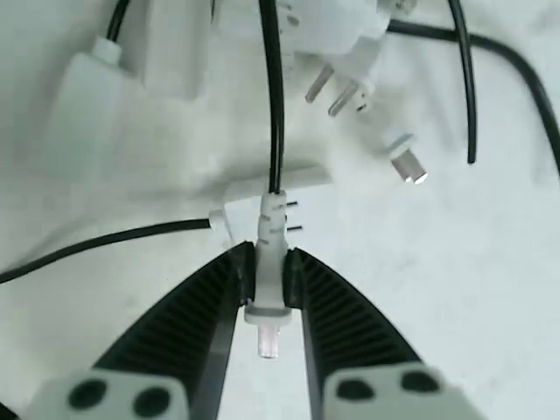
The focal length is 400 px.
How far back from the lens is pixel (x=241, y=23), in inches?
5.7 inches
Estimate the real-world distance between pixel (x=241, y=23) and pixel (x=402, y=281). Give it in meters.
0.150 meters
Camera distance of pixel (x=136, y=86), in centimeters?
17.4 centimeters
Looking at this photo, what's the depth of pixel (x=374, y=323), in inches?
3.8 inches
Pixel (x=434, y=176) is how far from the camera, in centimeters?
18.9 centimeters
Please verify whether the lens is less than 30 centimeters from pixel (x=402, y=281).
yes
